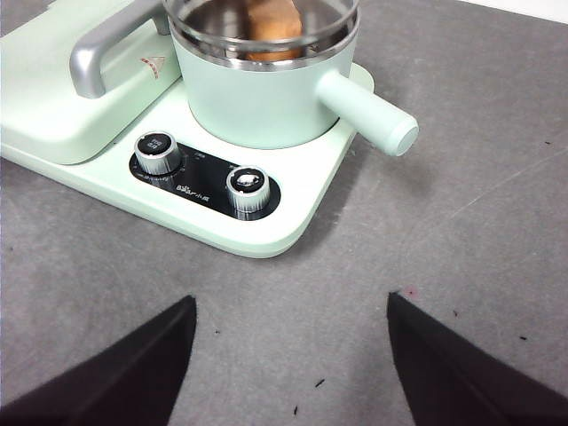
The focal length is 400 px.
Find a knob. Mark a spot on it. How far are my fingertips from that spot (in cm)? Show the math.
Where the fingertips would meet: at (294, 307), depth ≈ 12.3 cm
Knob: at (156, 150), depth ≈ 32.2 cm
Forward = object depth − fingertip depth = 32.2 − 12.3 = 19.9 cm
Right of the fingertips ≈ -10.9 cm
Down from the fingertips ≈ -7.9 cm
Total distance = √(forward² + right² + down²) = √(19.9² + (-10.9)² + (-7.9)²) = 24.0 cm
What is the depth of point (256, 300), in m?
0.328
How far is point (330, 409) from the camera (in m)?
0.281
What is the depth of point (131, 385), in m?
0.083
